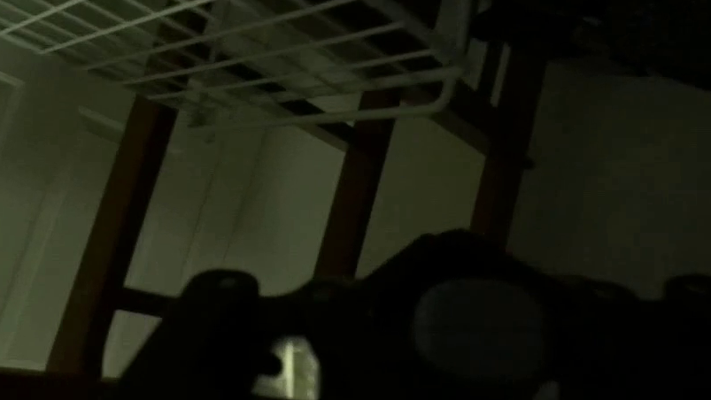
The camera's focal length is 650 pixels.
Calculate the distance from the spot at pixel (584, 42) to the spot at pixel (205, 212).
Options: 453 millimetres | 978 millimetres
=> 978 millimetres
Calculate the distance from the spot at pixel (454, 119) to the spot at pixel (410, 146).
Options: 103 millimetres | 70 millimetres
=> 103 millimetres
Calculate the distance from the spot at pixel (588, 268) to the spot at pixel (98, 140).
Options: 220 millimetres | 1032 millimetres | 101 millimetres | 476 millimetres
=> 1032 millimetres
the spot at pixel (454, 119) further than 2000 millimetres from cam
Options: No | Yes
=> No
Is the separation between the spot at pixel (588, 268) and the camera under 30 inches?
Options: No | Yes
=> No
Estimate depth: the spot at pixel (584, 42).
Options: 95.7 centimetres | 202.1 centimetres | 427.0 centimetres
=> 95.7 centimetres
